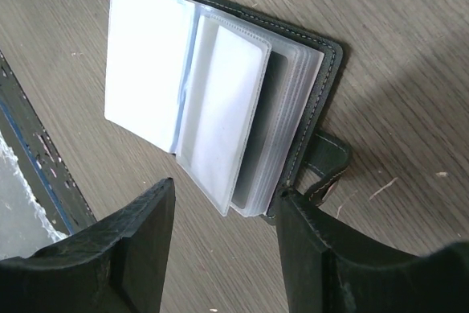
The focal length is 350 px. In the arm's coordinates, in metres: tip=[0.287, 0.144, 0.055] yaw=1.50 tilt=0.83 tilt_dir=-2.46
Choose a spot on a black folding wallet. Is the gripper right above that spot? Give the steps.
Black folding wallet: at (238, 73)
Where the gripper would land: (260, 170)
Error right in the image: about -0.008 m
Error up in the image: about 0.048 m
Image right, in the arm's axes = (cos(yaw), sin(yaw)) = (cos(1.50), sin(1.50)) = (0.071, 0.997)
Image up, in the arm's axes = (-sin(yaw), cos(yaw)) = (-0.997, 0.071)
Move = error right * image right + error up * image up = -0.008 * (0.071, 0.997) + 0.048 * (-0.997, 0.071) = (-0.048, -0.005) m
Target = tip + move = (0.287, 0.144) + (-0.048, -0.005) = (0.239, 0.139) m
Length of the move = sqrt((-0.048)^2 + (-0.005)^2) = 0.048 m
Lined up (within 0.02 m)? 0.048 >= 0.02, so no
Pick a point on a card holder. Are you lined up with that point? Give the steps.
Card holder: at (178, 105)
Where the gripper would land: (260, 170)
Error right in the image: about -0.063 m
Error up in the image: about 0.025 m
Image right, in the arm's axes = (cos(yaw), sin(yaw)) = (cos(1.50), sin(1.50)) = (0.071, 0.997)
Image up, in the arm's axes = (-sin(yaw), cos(yaw)) = (-0.997, 0.071)
Move = error right * image right + error up * image up = -0.063 * (0.071, 0.997) + 0.025 * (-0.997, 0.071) = (-0.029, -0.061) m
Target = tip + move = (0.287, 0.144) + (-0.029, -0.061) = (0.258, 0.083) m
Length of the move = sqrt((-0.029)^2 + (-0.061)^2) = 0.068 m
Lined up (within 0.02 m)? 0.068 >= 0.02, so no
